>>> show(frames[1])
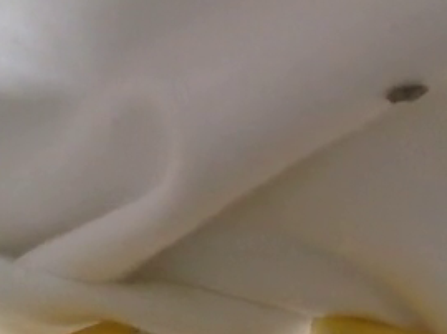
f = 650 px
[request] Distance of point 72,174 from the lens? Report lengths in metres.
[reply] About 0.092 m.
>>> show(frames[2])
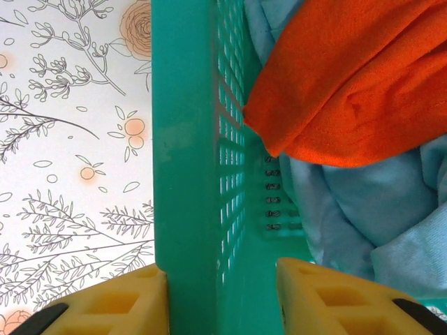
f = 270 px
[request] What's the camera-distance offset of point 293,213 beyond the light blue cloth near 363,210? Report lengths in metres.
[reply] About 0.030 m.
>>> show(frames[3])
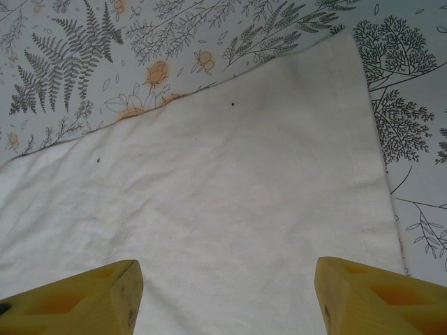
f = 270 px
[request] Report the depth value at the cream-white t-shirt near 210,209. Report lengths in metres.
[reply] About 0.215 m.
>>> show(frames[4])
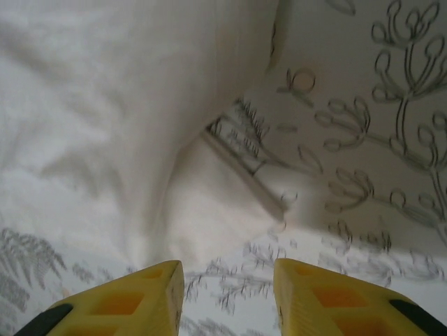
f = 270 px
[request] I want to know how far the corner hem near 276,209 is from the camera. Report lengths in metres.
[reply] About 0.106 m.
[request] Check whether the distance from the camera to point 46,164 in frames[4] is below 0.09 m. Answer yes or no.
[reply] No.
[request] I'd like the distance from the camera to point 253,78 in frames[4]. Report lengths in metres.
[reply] About 0.087 m.
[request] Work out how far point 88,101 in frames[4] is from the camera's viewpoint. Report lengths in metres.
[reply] About 0.124 m.
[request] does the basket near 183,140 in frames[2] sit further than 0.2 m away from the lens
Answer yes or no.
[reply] No.
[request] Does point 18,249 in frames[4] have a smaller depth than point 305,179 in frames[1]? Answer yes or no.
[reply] No.
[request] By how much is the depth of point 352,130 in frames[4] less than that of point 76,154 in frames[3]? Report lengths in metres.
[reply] 0.177 m.
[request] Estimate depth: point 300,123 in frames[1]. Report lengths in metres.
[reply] About 0.082 m.
